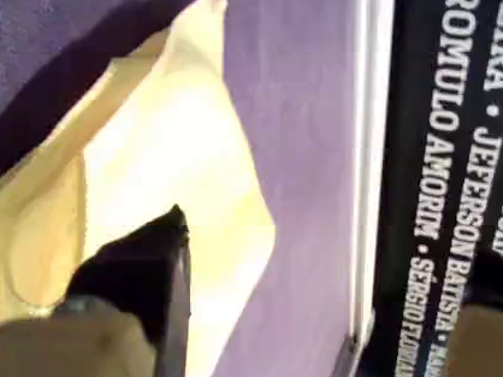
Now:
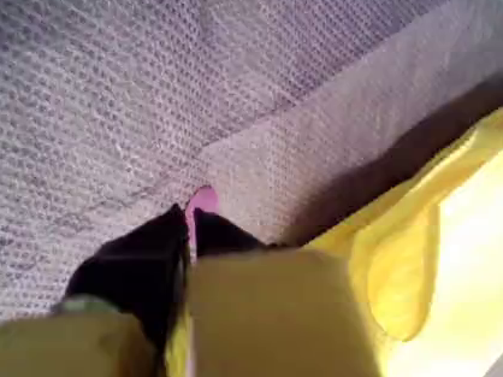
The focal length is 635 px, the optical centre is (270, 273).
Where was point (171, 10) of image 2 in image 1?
out of view
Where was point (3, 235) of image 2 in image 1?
out of view
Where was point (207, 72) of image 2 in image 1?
out of view
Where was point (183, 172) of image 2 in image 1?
out of view
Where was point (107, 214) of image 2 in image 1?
out of view
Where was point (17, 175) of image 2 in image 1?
out of view
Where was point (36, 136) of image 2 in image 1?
out of view
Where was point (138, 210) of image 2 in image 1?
out of view
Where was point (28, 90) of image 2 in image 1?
out of view
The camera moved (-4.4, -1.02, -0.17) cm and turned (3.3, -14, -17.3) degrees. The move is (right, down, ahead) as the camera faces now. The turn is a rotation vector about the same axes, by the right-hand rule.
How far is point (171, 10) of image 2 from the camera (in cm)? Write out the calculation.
In image 1: out of view, so can't triangulate
Depth ≈ 9.6 cm
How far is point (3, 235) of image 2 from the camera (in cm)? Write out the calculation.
In image 1: out of view, so can't triangulate
Depth ≈ 9.3 cm
